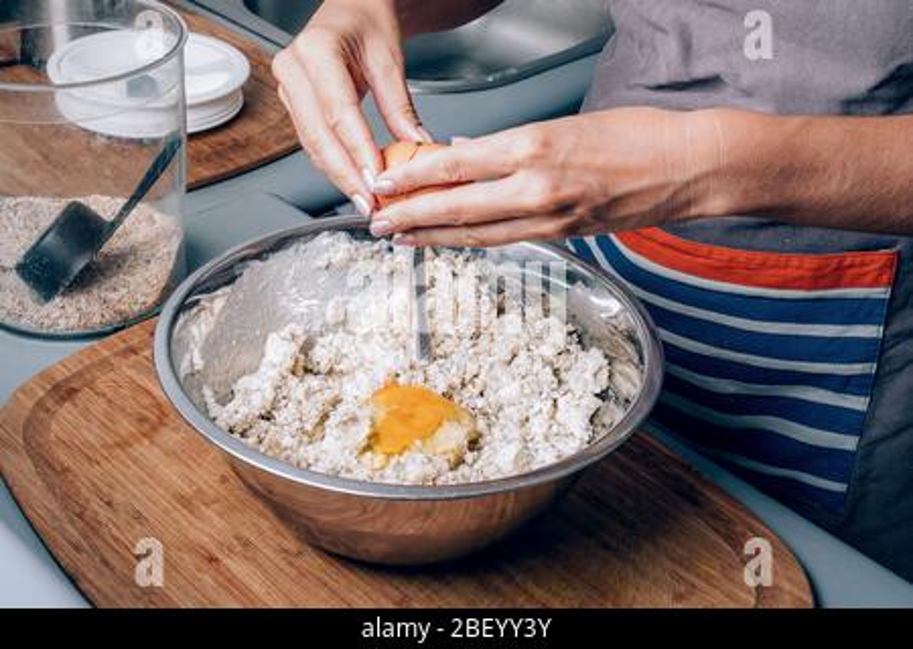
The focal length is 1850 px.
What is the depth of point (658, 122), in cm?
89.2
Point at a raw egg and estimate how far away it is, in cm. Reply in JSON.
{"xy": [418, 422], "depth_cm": 93.0}
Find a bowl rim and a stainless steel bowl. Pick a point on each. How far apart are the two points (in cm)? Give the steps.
Bowl rim: pixel (398, 489), depth: about 83.8 cm
Stainless steel bowl: pixel (410, 506), depth: about 84.6 cm
Difference across the image: about 1.0 cm
Depth difference = 84.6 - 83.8 = 0.8 cm
Straight-line distance = sqrt(difference across the image^2 + depth difference^2) = sqrt(1.0^2 + 0.8^2) = 1.3 cm
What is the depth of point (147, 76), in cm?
104.9
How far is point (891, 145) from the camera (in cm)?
93.8
